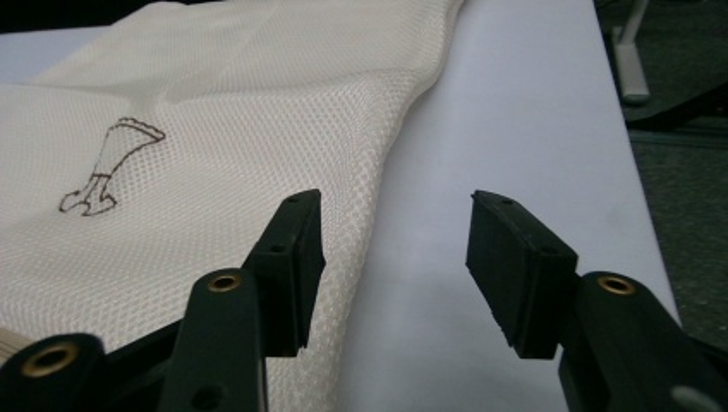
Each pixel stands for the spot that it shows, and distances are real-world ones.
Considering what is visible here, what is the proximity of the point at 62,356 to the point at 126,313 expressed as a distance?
121mm

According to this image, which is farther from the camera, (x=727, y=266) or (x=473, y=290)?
(x=727, y=266)

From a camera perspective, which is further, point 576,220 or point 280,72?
point 280,72

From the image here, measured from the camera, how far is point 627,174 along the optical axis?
0.179m

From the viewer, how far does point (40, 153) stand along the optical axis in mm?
266

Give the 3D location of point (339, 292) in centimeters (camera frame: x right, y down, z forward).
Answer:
(-0.9, 3.4, 14.6)

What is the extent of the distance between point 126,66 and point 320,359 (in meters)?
0.349

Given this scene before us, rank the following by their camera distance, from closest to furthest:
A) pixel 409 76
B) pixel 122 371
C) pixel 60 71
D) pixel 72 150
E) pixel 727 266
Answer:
pixel 122 371 < pixel 409 76 < pixel 72 150 < pixel 60 71 < pixel 727 266

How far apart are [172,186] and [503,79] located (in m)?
0.219

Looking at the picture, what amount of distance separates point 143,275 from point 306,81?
173 millimetres

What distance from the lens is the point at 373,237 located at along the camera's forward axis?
6.99 inches

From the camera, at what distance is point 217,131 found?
241mm

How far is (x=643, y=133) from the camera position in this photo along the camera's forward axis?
42.29 inches

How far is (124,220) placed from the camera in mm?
210

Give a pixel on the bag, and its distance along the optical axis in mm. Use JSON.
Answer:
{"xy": [215, 155], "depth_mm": 235}

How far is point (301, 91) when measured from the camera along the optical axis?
0.751 ft

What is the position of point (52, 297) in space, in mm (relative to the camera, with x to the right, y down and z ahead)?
(-140, 42, 167)

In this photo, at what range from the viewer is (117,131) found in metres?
0.258
